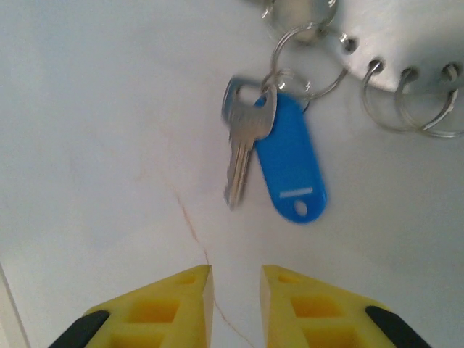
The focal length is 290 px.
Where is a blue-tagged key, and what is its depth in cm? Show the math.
Pixel: (286, 152)
Opposite edges: (275, 116), (306, 222)
Apparent span = sqrt((306 - 275)**2 + (222 - 116)**2) = 110 px
True span ~ 4.0 cm
Distance = focal length * true span / apparent span = 290 * 4.0 / 110 = 10.5 cm
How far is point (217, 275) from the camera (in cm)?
13.9
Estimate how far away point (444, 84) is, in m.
0.076
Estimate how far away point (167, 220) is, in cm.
14.7
